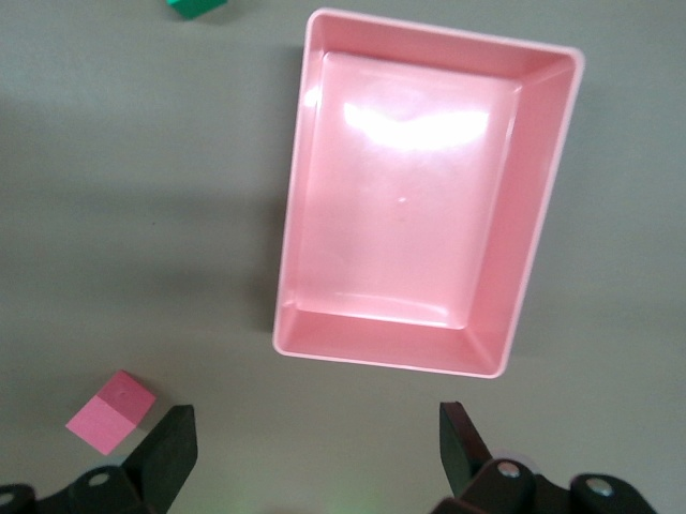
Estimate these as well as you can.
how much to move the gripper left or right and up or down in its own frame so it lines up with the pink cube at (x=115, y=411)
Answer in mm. left 255 mm / down 155 mm
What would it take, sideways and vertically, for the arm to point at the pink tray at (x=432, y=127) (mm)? right 112 mm / up 171 mm
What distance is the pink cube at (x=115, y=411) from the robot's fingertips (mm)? 425 mm
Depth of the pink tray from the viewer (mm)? 466 mm
